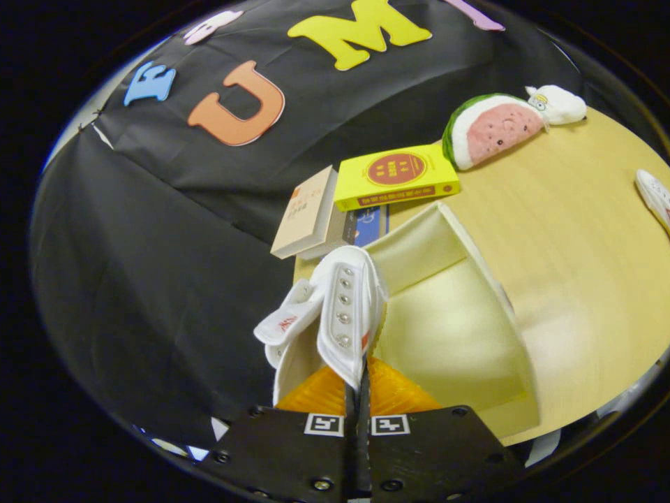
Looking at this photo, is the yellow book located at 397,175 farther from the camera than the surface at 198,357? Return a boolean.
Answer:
False
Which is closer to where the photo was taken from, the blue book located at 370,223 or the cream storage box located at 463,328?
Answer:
cream storage box
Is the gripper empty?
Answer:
No, it's holding a white shoe.
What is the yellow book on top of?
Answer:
The yellow book is resting on a blue book.
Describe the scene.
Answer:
A gripper holds a white shoe over an open cream box on a round wooden table. Books and a watermelon-slice plush lie beyond the box, and another white shoe is at the right. Black fabric with large colorful letters is in the background.
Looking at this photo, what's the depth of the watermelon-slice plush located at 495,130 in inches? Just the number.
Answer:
12.1
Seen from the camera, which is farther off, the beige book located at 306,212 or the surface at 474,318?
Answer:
beige book located at 306,212
